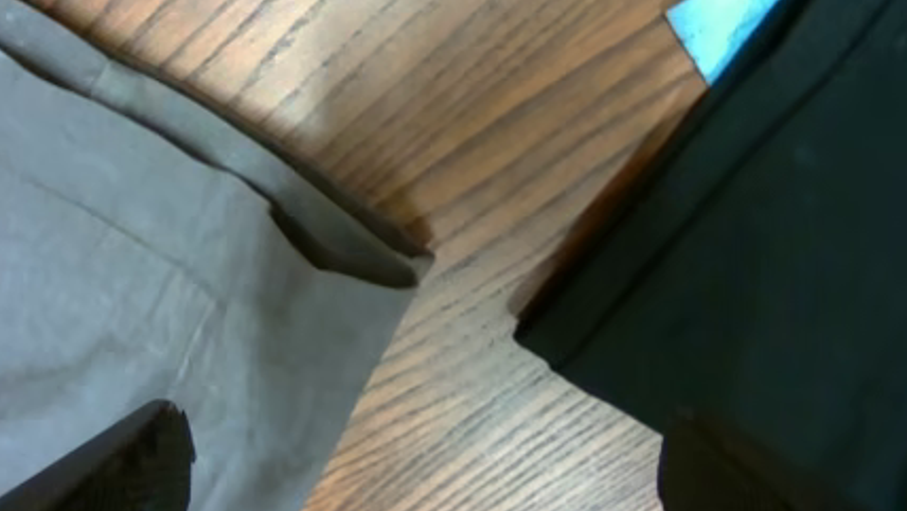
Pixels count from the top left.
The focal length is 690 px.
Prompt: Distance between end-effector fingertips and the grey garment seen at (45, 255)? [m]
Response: 0.160 m

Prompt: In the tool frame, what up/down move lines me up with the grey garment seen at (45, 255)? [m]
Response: down 0.033 m

